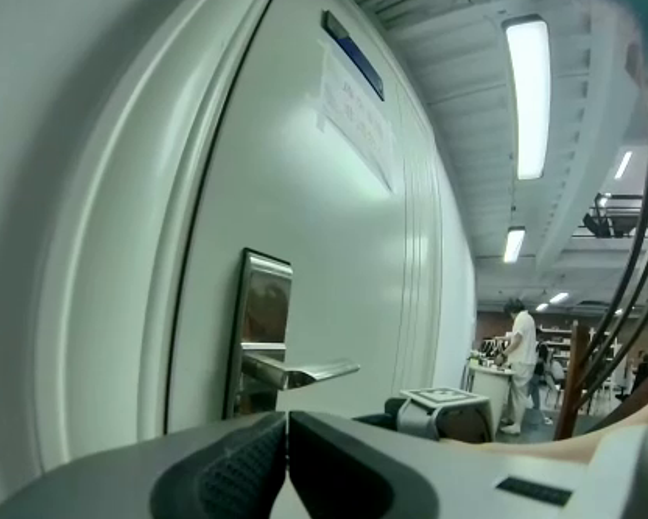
How far do you reckon the surface at (463, 197) is from the surface at (348, 276) (cm)? -> 270.0 cm
Depth of the surface at (348, 276) from the viewer (cm)? -> 40.4 cm
Work out how far the surface at (478, 248) is from the camera's viewpoint. [cm] -> 371.5 cm
Give me the direct distance from the surface at (67, 296) to the surface at (397, 323). [cm] -> 62.7 cm
